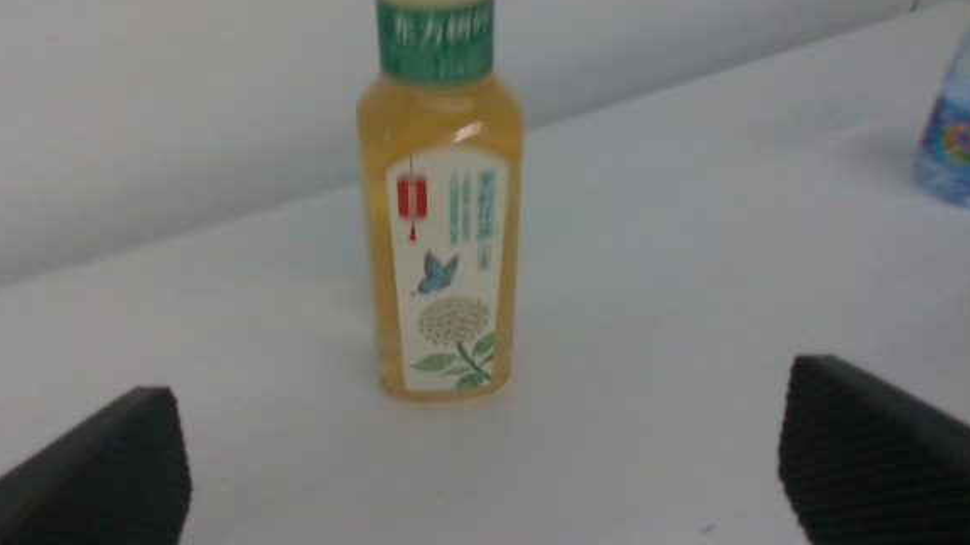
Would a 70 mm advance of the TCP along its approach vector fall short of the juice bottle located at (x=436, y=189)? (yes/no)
yes
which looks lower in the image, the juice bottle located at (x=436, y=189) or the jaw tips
the jaw tips
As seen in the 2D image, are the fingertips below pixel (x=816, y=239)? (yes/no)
yes
